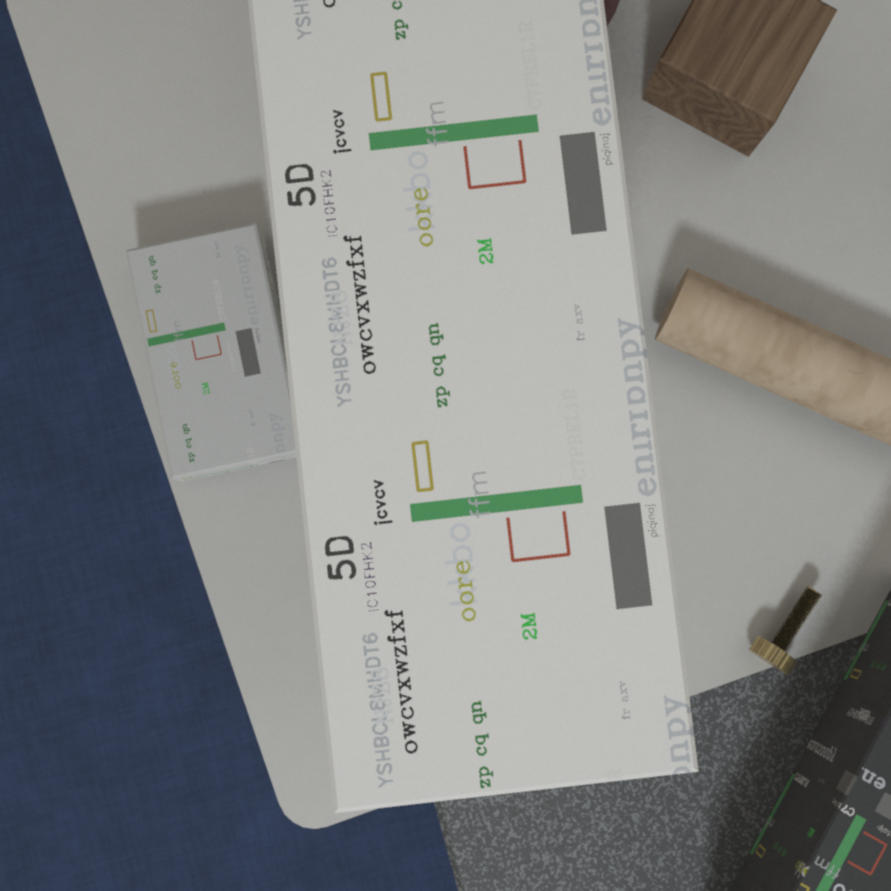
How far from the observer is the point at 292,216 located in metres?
0.238

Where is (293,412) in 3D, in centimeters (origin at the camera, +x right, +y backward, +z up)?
(-2.5, -23.7, 0.6)

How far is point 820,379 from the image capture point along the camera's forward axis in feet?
1.423

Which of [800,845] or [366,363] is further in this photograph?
[800,845]

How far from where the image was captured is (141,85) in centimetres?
46.5

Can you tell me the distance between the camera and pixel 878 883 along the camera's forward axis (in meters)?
0.393

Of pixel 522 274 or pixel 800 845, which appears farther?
pixel 800 845

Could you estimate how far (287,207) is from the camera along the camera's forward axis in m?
0.238

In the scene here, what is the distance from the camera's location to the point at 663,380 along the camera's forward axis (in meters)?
0.458

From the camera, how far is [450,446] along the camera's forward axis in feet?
0.774

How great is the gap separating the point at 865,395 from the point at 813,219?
0.065 metres

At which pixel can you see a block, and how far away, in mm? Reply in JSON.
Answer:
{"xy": [737, 65], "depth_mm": 425}

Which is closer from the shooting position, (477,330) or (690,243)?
(477,330)

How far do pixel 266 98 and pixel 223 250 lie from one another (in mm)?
204

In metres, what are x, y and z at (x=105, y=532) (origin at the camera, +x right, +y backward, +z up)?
(-0.308, -1.288, -0.079)

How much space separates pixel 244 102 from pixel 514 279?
0.833 ft

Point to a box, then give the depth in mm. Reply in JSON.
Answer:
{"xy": [470, 398], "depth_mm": 236}

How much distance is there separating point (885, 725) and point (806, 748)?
5.5 cm

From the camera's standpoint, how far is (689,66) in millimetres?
425
